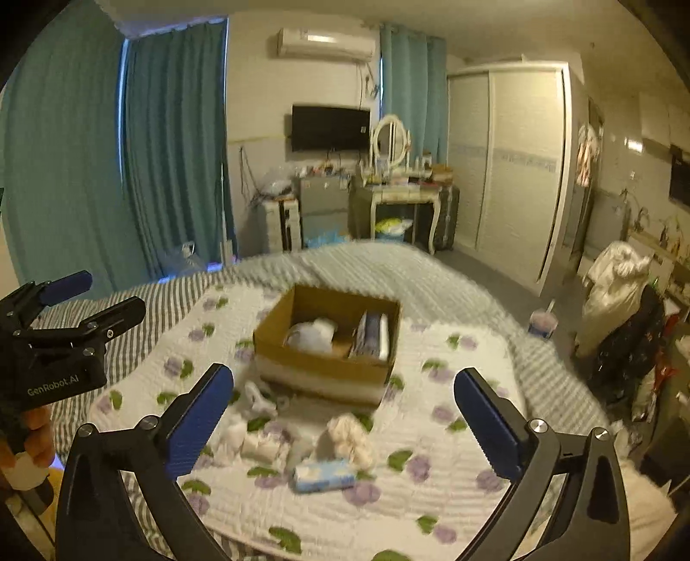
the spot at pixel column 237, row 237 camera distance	218.7 centimeters
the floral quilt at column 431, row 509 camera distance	24.4 centimeters
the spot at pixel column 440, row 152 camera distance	249.6 centimeters
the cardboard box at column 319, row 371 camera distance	37.8 centimeters
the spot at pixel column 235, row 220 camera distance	211.8 centimeters
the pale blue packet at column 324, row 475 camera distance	26.1 centimeters
